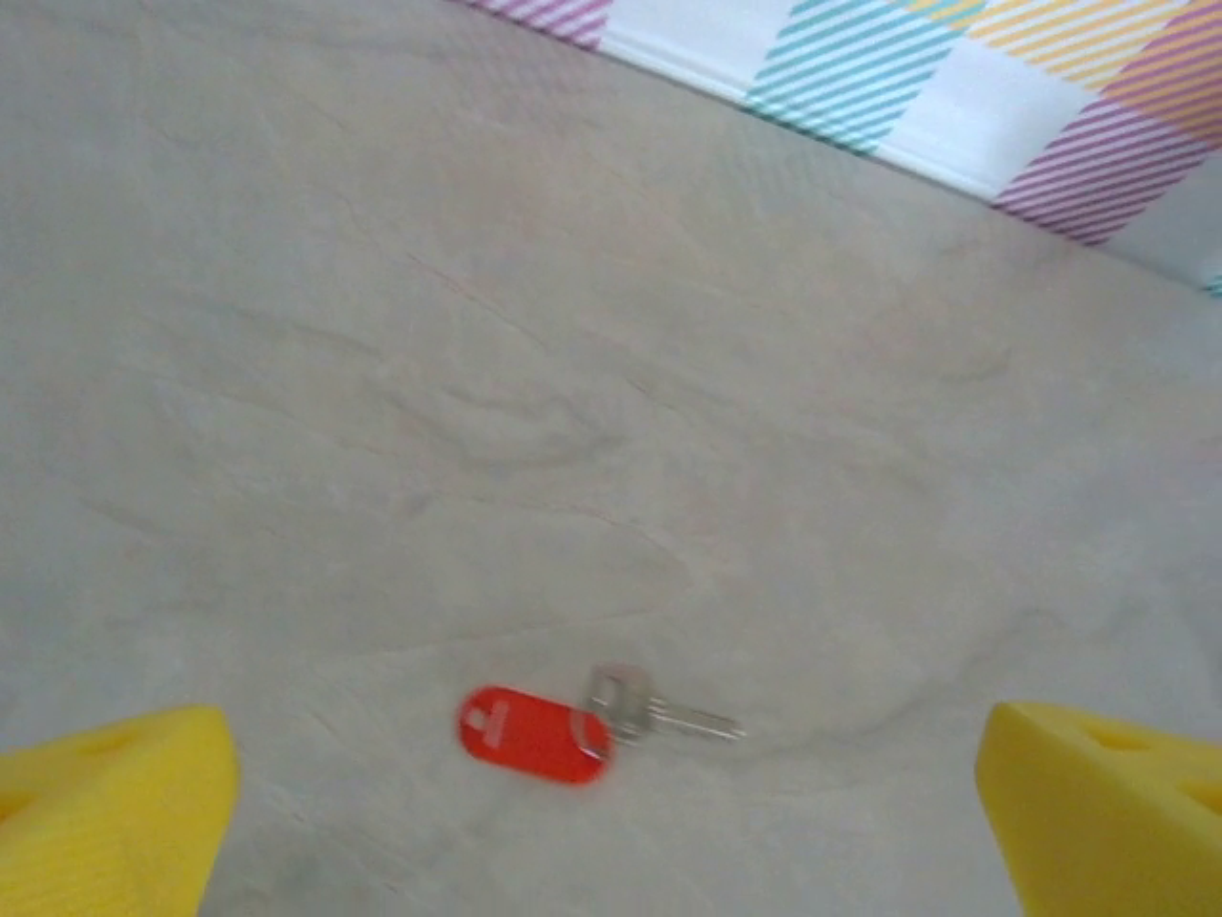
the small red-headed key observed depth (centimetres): 22.7
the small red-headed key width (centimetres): 2.2
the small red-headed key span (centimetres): 4.8
